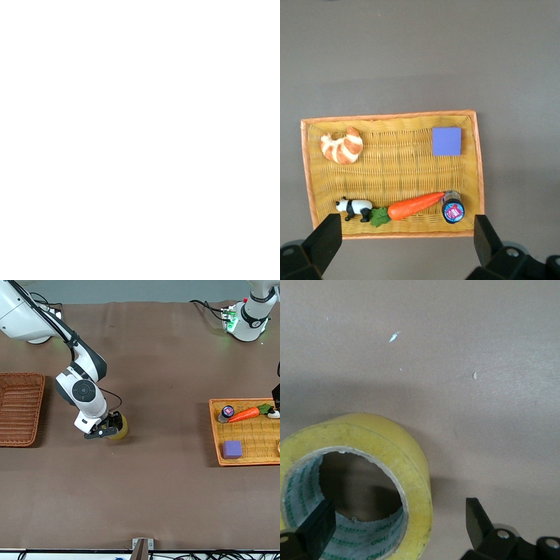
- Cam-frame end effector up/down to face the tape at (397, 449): up
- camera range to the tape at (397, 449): 12.5 centimeters
